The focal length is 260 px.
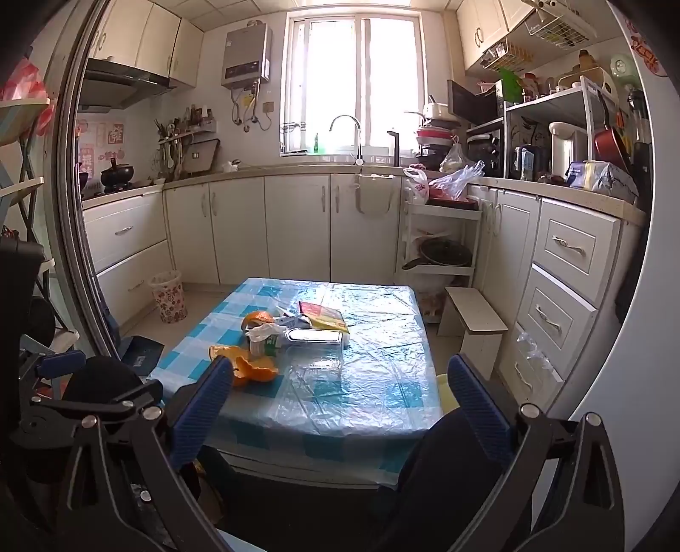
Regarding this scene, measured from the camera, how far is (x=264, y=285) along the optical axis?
739mm

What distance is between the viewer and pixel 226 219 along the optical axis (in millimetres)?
1420

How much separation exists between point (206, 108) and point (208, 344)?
1.990 meters

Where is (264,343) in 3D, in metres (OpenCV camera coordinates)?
(-0.129, 0.101, 0.429)

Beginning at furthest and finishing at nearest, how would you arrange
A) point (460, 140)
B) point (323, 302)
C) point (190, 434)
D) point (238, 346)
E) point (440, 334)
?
point (460, 140)
point (440, 334)
point (323, 302)
point (238, 346)
point (190, 434)

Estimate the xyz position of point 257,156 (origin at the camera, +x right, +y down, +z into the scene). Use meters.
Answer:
(-0.623, -0.978, 1.745)

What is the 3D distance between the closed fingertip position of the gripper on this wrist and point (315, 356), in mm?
347

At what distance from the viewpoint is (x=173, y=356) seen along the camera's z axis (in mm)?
420

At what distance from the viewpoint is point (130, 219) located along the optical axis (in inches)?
43.32

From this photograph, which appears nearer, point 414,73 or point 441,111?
point 441,111

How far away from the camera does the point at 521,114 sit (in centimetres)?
89.0

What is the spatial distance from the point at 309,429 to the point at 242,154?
1.999 m

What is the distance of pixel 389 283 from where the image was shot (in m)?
1.477

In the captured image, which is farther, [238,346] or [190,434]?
[238,346]

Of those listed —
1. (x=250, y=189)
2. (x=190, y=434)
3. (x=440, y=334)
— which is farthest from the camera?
(x=250, y=189)

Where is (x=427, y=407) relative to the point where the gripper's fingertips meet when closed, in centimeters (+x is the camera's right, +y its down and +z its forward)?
(12.6, 14.1, 20.5)

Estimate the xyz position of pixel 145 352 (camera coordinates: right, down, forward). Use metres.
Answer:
(-0.964, 0.335, 1.002)

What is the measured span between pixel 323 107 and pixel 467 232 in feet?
4.520

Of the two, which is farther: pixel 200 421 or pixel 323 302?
pixel 323 302

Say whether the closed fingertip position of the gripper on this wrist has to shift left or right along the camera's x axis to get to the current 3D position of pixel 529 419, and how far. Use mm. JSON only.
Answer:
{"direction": "right", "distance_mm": 62}

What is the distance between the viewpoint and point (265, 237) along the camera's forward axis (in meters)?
1.451

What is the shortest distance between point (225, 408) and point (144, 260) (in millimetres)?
1412

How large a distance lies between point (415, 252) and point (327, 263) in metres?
0.496

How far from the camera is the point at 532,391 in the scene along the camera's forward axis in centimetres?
60.4

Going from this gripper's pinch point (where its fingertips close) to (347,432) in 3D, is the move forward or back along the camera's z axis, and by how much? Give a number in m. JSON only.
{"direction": "forward", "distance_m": 0.174}

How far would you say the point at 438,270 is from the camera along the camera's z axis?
116.9 centimetres

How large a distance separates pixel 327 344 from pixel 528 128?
58.97 inches
